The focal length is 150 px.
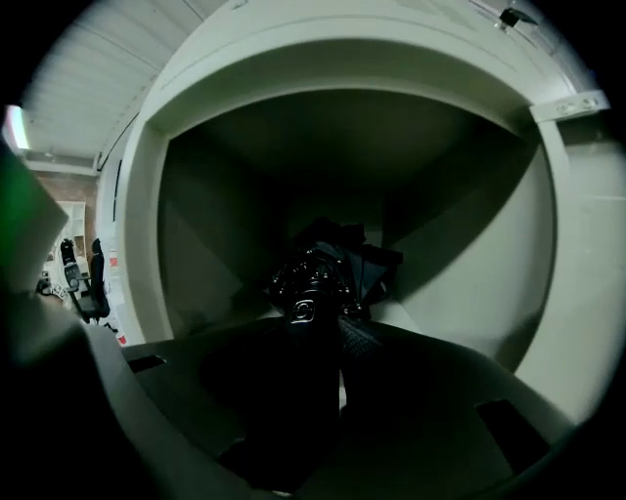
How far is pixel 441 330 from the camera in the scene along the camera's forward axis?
0.118 metres

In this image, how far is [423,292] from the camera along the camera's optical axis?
17.4cm

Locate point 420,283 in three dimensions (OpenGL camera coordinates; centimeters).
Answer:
(15.5, -5.2, -18.5)

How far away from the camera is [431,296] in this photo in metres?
0.152

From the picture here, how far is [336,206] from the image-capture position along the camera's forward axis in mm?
407

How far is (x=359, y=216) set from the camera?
1.317 feet

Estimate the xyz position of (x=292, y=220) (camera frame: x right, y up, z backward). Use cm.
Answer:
(-6.3, 8.3, -43.6)

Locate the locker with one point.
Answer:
(478, 263)

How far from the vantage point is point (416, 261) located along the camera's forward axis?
0.205m

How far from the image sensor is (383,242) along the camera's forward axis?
1.252ft

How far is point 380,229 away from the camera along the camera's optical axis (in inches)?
15.64

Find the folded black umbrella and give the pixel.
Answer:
[328, 266]
